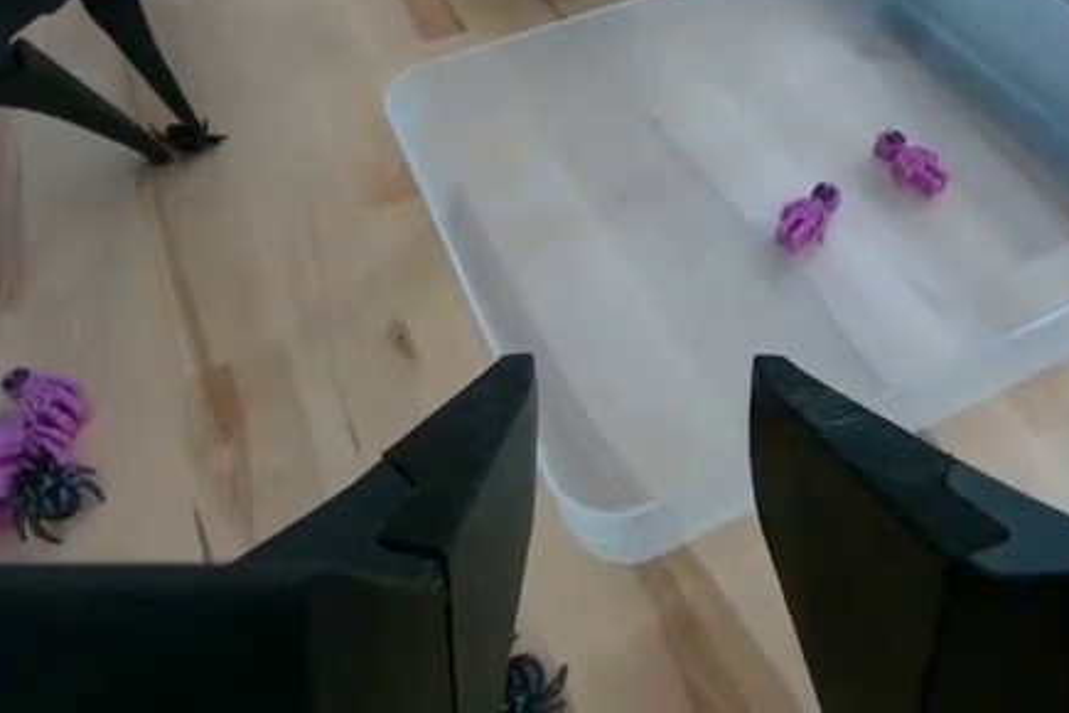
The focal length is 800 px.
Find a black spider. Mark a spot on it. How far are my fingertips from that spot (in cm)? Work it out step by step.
Where the fingertips would meet: pixel (656, 408), depth ≈ 10.9 cm
Black spider: pixel (55, 483), depth ≈ 25.9 cm
Ahead = object depth − fingertip depth = 25.9 − 10.9 = 15.0 cm
Right of the fingertips ≈ -18.2 cm
Down from the fingertips ≈ 5.1 cm
Total distance = √(ahead² + right² + down²) = √(15.0² + (-18.2)² + 5.1²) = 24.1 cm
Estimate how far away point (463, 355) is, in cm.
29.5
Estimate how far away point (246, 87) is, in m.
0.391
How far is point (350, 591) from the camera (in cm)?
3.9
